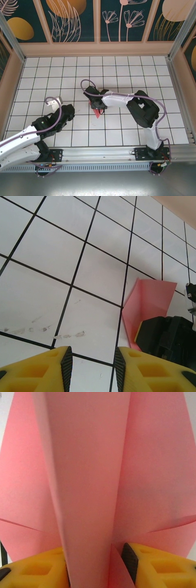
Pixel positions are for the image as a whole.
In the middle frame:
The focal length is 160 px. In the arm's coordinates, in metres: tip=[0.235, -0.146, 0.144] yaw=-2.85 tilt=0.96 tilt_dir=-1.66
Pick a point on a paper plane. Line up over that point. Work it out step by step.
Paper plane: pixel (147, 302)
Where the gripper would land: (42, 358)
Gap right in the picture ≈ 0.190 m
Gap up in the picture ≈ 0.108 m
Picture right, in the arm's axes = (cos(yaw), sin(yaw)) = (cos(-2.85), sin(-2.85)) = (-0.958, -0.287)
Picture up, in the arm's axes = (-sin(yaw), cos(yaw)) = (0.287, -0.958)
Move = gap right * picture right + gap up * picture up = 0.190 * (-0.958, -0.287) + 0.108 * (0.287, -0.958) = (-0.151, -0.158) m
Goal = tip + move = (0.235, -0.146) + (-0.151, -0.158) = (0.084, -0.304) m
Length of the move = sqrt((-0.151)^2 + (-0.158)^2) = 0.219 m
Already lined up (within 0.02 m)? 0.219 >= 0.02, so no
